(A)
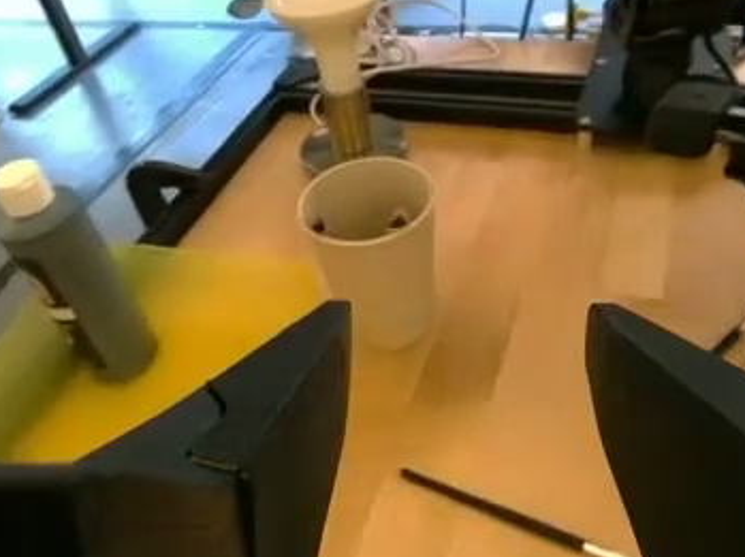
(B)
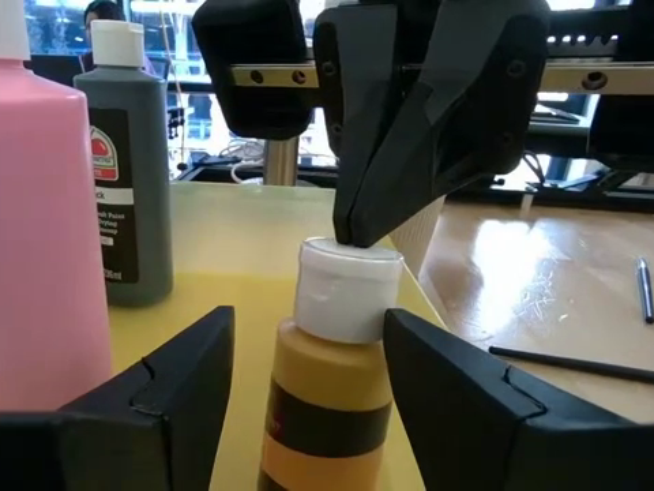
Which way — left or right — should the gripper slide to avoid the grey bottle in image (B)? right
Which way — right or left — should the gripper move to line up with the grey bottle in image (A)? left
